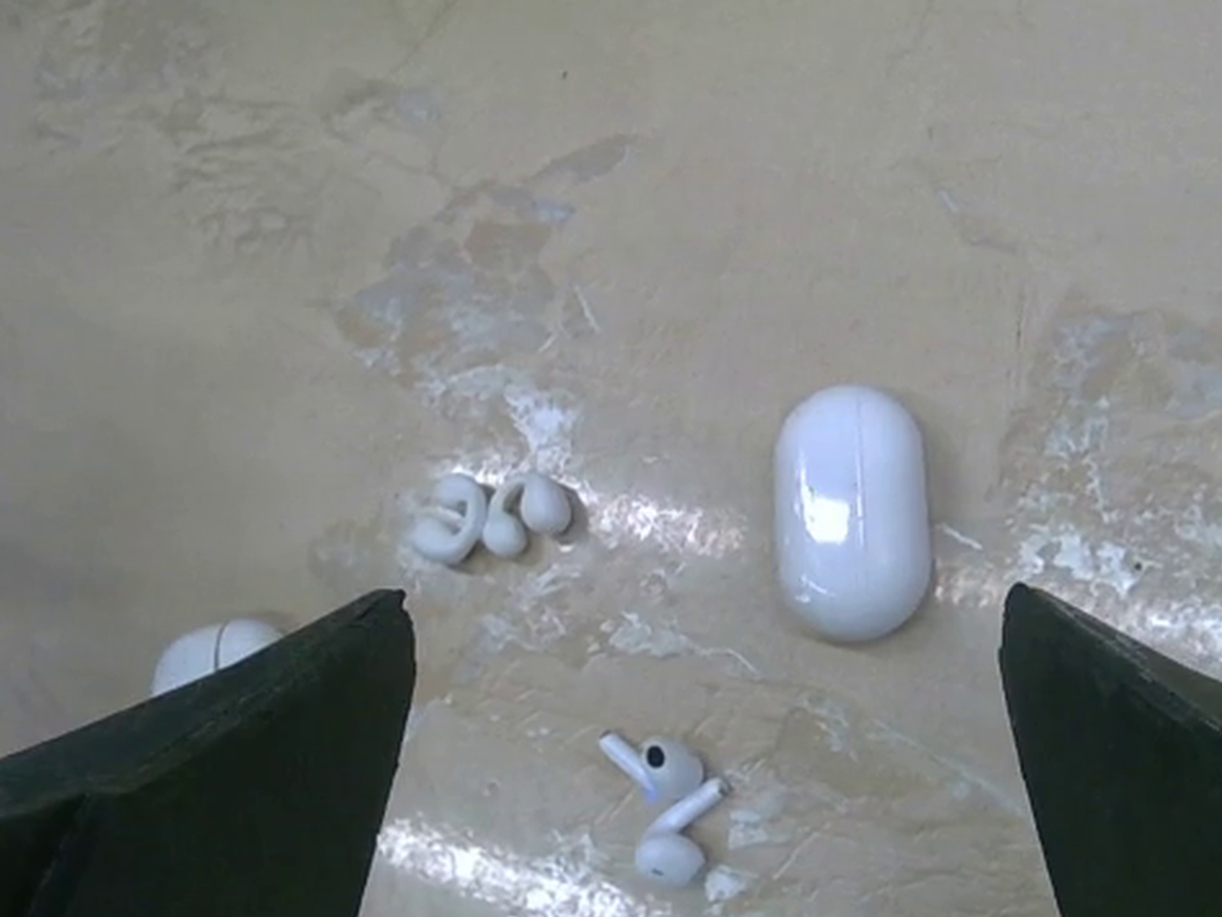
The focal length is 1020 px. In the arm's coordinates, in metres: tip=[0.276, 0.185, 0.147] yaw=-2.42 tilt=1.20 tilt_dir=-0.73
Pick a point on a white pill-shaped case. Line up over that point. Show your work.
White pill-shaped case: pixel (851, 512)
Going straight down, the gripper lands at: (854, 697)
Error right in the picture ≈ 0.006 m
Error up in the picture ≈ 0.043 m
Picture right, in the arm's axes = (cos(yaw), sin(yaw)) = (cos(-2.42), sin(-2.42)) = (-0.751, -0.661)
Picture up, in the arm's axes = (-sin(yaw), cos(yaw)) = (0.661, -0.751)
Move = error right · picture right + error up · picture up = 0.006 · (-0.751, -0.661) + 0.043 · (0.661, -0.751) = (0.024, -0.036) m
Target = tip + move = (0.276, 0.185) + (0.024, -0.036) = (0.300, 0.149) m
Length of the move = √(0.024² + (-0.036)²) = 0.043 m
Lined up before moving (within 0.02 m)? 0.043 ≥ 0.02, so no
